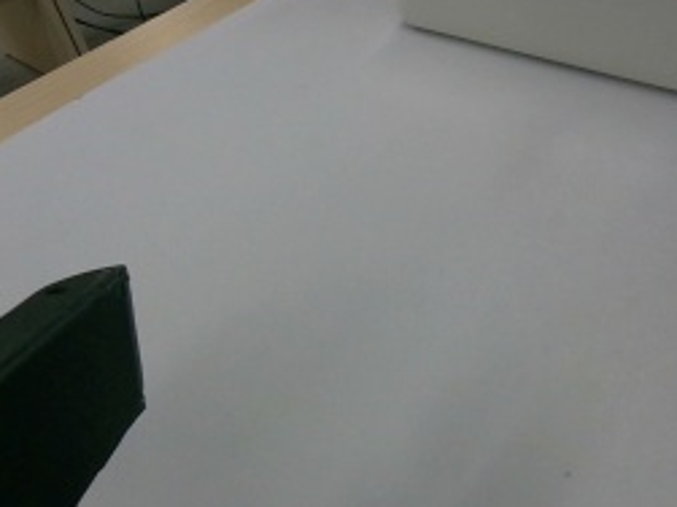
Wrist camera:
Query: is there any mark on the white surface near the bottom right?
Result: Yes, there's a tiny dark speck on it.
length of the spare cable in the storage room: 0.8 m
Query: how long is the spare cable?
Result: 0.8 m
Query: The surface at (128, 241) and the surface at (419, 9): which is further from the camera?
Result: the surface at (419, 9)
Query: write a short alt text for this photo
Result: A mostly bare white tabletop with a dark gripper finger at the lower left and the edge of a pale object at the top right.
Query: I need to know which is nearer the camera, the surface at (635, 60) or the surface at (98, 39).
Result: the surface at (635, 60)
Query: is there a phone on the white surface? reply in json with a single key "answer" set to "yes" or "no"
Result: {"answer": "no"}
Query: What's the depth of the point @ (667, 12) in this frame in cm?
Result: 28.2 centimetres
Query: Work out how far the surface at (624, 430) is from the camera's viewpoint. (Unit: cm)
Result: 19.3 centimetres
